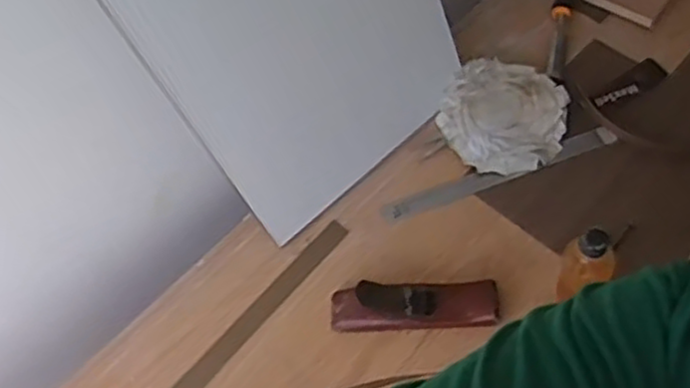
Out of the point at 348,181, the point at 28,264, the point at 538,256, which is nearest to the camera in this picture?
the point at 538,256

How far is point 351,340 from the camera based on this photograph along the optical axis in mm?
871

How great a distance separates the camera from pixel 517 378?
32.9 cm

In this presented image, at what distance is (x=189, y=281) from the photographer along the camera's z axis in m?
0.943

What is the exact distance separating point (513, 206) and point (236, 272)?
0.356 metres

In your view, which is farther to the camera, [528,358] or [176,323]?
[176,323]

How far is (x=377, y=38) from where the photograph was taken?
0.939 metres

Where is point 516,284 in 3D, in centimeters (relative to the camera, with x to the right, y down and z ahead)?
(21.0, 11.2, 87.7)

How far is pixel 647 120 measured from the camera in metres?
0.958

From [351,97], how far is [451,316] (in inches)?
12.24

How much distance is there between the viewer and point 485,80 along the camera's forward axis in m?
1.013

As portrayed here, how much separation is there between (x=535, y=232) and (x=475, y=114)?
0.183 meters

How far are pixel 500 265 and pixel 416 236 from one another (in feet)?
0.375

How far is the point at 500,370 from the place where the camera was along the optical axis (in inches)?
13.12

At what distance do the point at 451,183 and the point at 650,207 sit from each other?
272 millimetres

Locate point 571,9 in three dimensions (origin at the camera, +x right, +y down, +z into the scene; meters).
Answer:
(0.337, -0.276, 1.042)

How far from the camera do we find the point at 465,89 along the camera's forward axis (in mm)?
1001

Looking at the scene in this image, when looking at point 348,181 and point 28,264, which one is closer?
point 348,181

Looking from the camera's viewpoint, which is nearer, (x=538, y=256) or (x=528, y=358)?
(x=528, y=358)

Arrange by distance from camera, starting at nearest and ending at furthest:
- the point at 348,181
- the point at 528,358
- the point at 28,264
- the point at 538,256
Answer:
the point at 528,358 < the point at 538,256 < the point at 348,181 < the point at 28,264

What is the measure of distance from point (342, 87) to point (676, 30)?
1.726 feet

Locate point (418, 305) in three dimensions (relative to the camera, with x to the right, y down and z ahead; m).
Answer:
(0.089, 0.131, 0.864)

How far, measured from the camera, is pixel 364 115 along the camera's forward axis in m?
0.971
